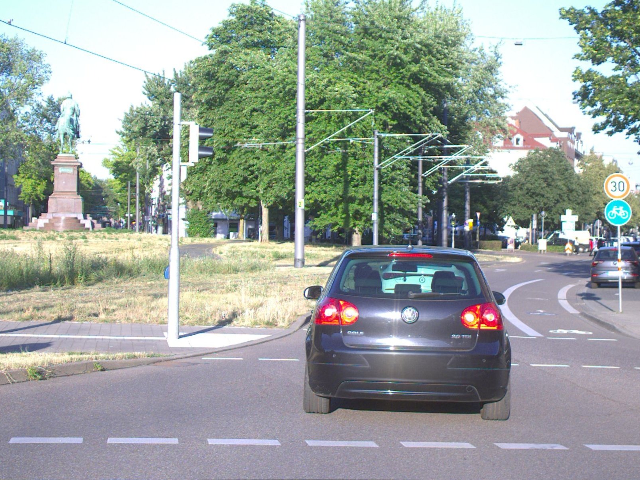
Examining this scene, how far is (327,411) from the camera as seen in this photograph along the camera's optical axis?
11.1 meters

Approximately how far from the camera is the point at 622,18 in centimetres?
4382

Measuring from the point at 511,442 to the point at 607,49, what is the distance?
31.8 metres

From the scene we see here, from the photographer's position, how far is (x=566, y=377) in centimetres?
1597

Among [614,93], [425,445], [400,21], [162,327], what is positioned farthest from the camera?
[400,21]

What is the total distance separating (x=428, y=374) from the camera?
10681 mm

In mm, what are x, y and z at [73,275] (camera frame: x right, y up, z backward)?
(-6652, -939, -36800)

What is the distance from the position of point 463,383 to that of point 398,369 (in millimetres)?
546

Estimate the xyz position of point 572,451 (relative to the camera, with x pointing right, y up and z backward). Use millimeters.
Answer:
(1828, -1522, -9970)

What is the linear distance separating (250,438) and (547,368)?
7.74m

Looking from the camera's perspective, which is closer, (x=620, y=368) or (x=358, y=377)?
(x=358, y=377)

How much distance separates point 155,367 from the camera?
1559cm

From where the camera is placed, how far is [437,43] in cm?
7813

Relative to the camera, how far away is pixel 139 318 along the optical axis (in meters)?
23.2

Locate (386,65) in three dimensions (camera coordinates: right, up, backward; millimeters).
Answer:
(3777, 9880, -78195)

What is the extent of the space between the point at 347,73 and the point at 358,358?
218 feet

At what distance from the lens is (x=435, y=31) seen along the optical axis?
78425 mm

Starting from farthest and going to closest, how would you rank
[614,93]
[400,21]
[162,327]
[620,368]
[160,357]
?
[400,21] → [614,93] → [162,327] → [620,368] → [160,357]

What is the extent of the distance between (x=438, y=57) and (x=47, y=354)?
63.5 metres

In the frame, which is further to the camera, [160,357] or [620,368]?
[620,368]

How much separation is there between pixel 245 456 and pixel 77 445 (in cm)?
121

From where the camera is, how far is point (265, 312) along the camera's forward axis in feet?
78.5

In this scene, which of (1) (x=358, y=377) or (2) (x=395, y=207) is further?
(2) (x=395, y=207)
